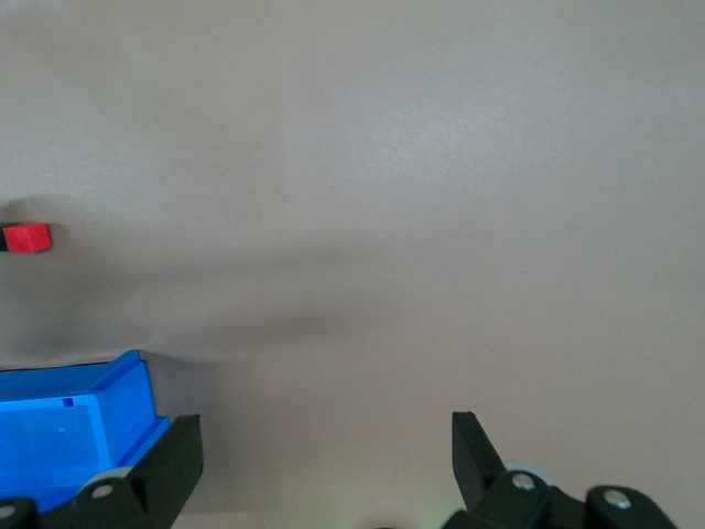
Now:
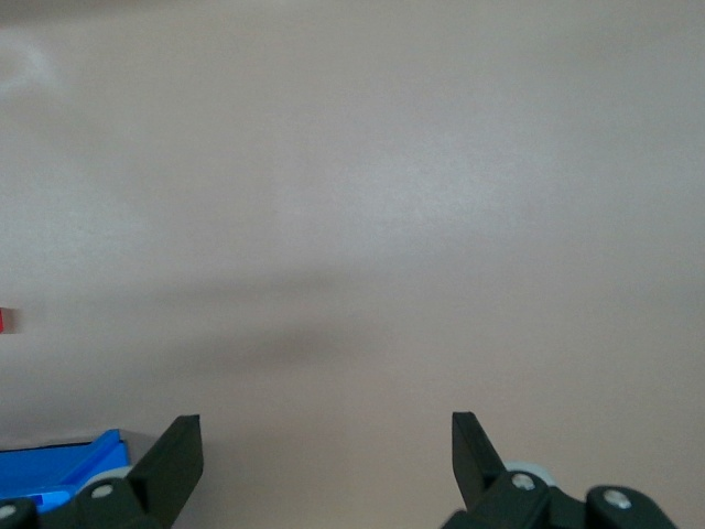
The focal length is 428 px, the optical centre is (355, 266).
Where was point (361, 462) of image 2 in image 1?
[369, 380]
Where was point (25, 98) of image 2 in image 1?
[26, 18]
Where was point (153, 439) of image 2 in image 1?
[171, 358]
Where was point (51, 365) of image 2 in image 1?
[71, 289]
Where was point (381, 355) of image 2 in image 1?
[387, 277]
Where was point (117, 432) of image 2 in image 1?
[137, 353]
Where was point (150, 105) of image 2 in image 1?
[152, 24]
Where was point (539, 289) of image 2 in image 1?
[545, 210]
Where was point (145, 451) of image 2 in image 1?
[164, 369]
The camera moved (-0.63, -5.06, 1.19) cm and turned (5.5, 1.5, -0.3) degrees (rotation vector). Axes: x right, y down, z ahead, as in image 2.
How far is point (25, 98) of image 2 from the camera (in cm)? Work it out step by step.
Same point in image 1: (26, 18)
Lens distortion: small
With the camera's turn undone = (26, 18) rotated by (-5.5, -1.5, 0.3) degrees = (26, 64)
Disparity in y = 64 - 98 = -34 px
Pixels from centre = 64 - 266 = -202 px
Depth = (focal length * move down - pixels from centre * move ahead) / disparity = (428 * (-5.06) - (-202) * 1.19) / (-34) = (-2165.68 - (-240.38)) / (-34) = -1925.3 / (-34) = 56.6 cm
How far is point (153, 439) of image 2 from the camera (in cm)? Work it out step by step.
Same point in image 1: (171, 358)
Lens distortion: small
With the camera's turn undone = (171, 358) rotated by (-5.5, -1.5, 0.3) degrees = (152, 402)
Disparity in y = 402 - 439 = -37 px
Pixels from centre = 402 - 266 = 136 px
Depth = (focal length * move down - pixels from centre * move ahead) / disparity = (428 * (-5.06) - 136 * 1.19) / (-37) = (-2165.68 - 161.84) / (-37) = -2327.52 / (-37) = 62.9 cm
